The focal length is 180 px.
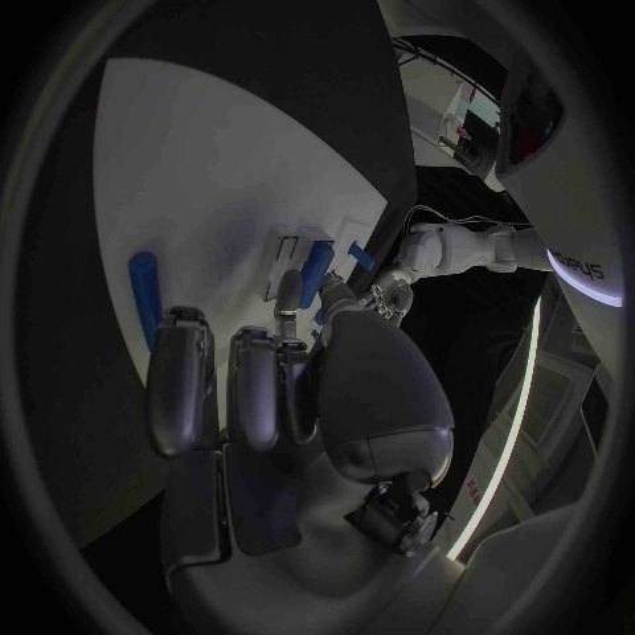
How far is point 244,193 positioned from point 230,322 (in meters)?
0.097

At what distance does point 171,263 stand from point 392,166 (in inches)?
12.54

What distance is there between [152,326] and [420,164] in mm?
1628

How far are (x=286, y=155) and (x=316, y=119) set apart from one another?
0.033 m

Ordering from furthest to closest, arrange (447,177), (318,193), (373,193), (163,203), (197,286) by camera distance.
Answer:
(447,177) > (373,193) > (318,193) > (197,286) > (163,203)

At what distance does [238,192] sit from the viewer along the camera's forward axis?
0.092 meters

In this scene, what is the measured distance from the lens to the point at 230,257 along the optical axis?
117 mm

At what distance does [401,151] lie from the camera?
233 millimetres

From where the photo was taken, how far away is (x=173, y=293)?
92mm

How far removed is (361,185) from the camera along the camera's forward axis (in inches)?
8.02

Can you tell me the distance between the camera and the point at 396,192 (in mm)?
333

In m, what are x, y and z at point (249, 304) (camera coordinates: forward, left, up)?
(0.168, 0.062, 0.009)

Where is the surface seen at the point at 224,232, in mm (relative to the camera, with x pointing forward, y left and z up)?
(101, 56, 43)

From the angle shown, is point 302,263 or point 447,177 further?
point 447,177

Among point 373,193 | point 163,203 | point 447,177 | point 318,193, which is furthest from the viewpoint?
point 447,177

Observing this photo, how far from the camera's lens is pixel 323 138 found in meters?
0.114

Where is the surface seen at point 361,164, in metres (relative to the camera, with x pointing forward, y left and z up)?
(0.175, -0.057, 0.142)

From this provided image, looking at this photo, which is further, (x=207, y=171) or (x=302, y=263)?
(x=302, y=263)

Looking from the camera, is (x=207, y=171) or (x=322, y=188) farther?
(x=322, y=188)

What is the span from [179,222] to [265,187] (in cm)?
5.8

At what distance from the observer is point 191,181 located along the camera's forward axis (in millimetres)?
67

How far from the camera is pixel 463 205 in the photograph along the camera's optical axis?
87.3 centimetres
